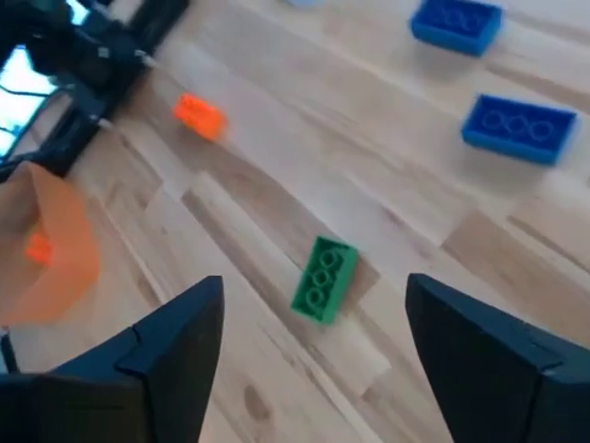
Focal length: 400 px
### Does a 17 mm opening suffice to grasp the green block seen at x=323, y=279 across its width?
Nope

### What's the camera depth reading for the green block seen at x=323, y=279 (millimetres)? Roughly is fine. Tell me briefly.
It's roughly 320 mm from the lens.

### Length of the green block seen at x=323, y=279 (millimetres)? Roughly is fine. Tell me briefly.
Looks like 66 mm.

